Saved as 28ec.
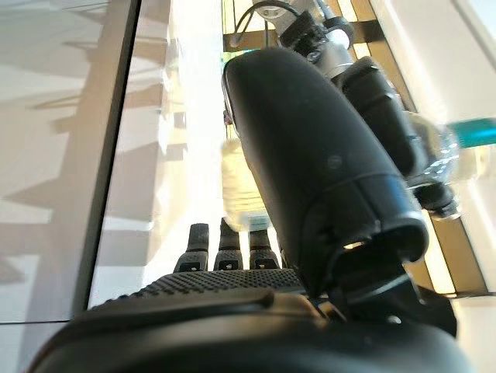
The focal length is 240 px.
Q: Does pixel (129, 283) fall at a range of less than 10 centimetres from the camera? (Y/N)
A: N
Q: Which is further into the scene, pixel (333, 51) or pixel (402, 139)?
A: pixel (333, 51)
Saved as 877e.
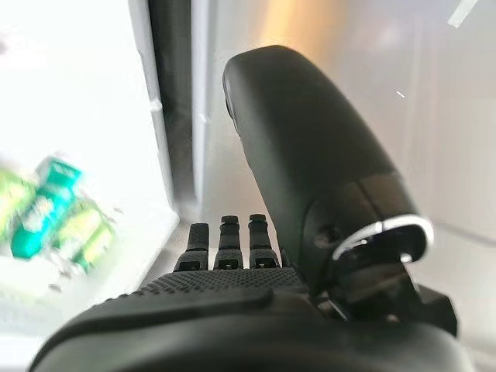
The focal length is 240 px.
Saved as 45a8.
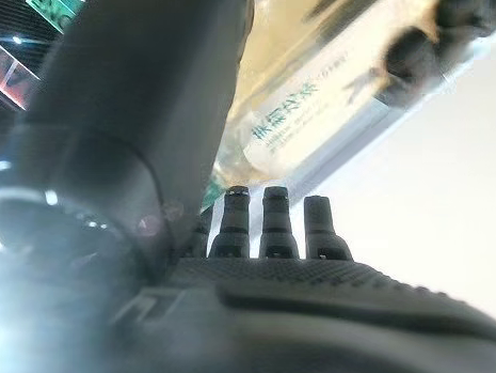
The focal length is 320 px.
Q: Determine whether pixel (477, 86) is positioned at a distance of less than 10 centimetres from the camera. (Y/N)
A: N
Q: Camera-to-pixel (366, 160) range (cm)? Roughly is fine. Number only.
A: 28
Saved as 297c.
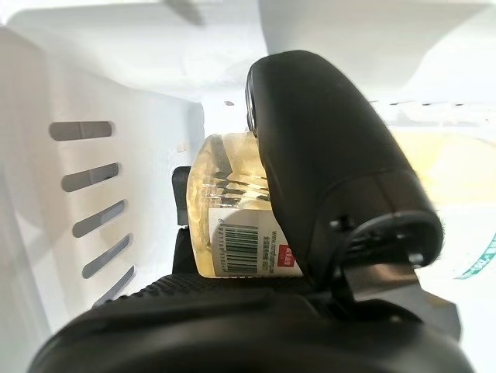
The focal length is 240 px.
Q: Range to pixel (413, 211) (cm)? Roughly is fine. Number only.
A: 4
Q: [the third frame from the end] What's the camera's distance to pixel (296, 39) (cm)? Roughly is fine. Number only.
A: 24
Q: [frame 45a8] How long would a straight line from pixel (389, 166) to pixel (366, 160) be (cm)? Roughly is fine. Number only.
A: 2
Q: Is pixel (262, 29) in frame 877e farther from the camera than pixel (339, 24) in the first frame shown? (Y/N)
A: Y
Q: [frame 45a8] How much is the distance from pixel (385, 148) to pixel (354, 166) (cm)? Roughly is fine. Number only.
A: 3
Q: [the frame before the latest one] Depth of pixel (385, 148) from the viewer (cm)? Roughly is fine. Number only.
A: 27
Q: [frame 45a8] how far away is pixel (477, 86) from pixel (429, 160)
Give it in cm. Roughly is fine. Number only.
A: 6
